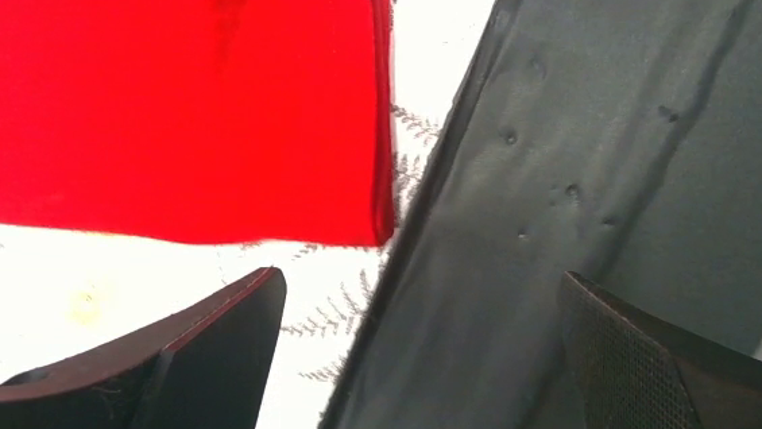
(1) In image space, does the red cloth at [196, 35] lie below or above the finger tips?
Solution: In the camera image, the red cloth at [196, 35] is above the finger tips.
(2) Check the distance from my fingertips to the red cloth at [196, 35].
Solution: Measured at the fingertips, my distance to the red cloth at [196, 35] is 12.3 cm.
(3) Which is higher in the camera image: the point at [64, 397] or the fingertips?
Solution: The fingertips are higher in the camera image.
